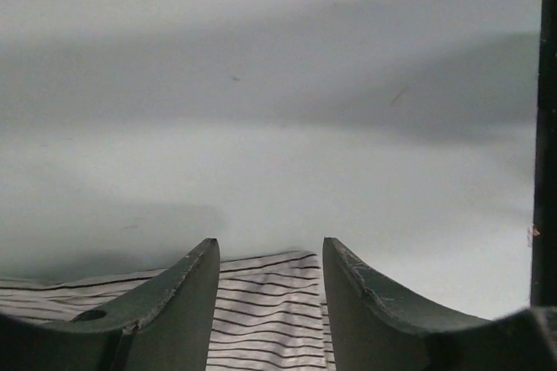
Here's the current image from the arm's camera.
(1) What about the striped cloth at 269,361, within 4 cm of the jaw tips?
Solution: No.
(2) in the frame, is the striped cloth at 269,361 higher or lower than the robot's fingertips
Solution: Lower.
